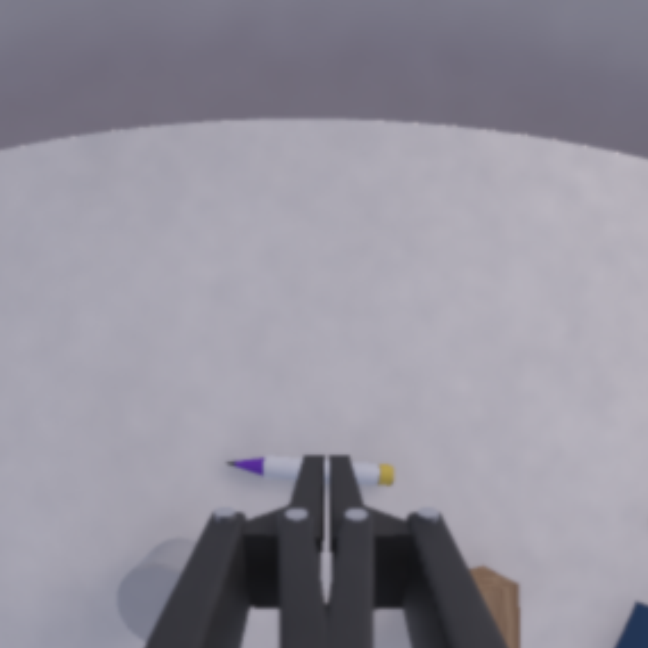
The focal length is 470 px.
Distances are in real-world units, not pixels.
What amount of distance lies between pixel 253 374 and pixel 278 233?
8.2cm

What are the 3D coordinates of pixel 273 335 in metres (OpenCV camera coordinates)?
(-0.027, 0.006, 0.250)

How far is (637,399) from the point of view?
0.882ft

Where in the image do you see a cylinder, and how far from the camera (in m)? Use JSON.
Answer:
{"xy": [151, 585], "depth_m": 0.162}

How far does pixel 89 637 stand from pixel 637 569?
0.35 m

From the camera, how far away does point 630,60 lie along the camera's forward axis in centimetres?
32.7

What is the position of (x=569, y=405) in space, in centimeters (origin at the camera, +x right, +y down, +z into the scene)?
(15.3, 5.0, 26.1)

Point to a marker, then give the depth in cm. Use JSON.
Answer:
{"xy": [289, 467], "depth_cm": 22.3}

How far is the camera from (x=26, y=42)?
27.1 centimetres

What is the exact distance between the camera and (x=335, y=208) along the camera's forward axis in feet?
0.90

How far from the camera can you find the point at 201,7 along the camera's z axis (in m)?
0.28

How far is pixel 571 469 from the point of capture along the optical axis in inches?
9.90

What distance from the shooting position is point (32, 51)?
0.28 m

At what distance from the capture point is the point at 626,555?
24.2 cm
